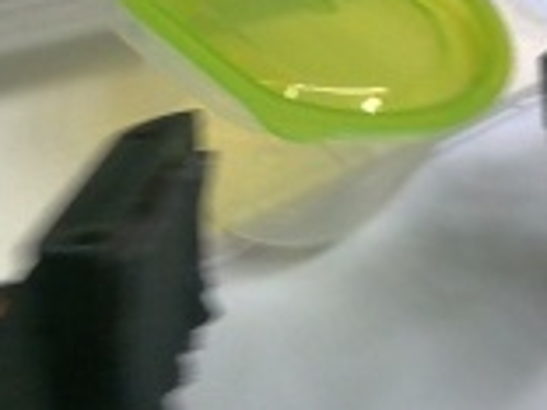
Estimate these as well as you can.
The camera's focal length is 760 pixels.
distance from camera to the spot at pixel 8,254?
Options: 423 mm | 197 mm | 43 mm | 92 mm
197 mm
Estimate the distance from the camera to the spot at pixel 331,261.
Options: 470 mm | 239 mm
239 mm
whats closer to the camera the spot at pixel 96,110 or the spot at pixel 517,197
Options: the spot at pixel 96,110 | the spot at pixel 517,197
the spot at pixel 96,110
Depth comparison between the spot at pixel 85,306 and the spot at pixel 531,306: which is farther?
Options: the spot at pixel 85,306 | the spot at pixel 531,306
the spot at pixel 531,306
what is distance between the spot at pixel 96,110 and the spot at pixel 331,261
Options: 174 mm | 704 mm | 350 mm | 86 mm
86 mm
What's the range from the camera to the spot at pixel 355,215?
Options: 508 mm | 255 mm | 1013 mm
255 mm
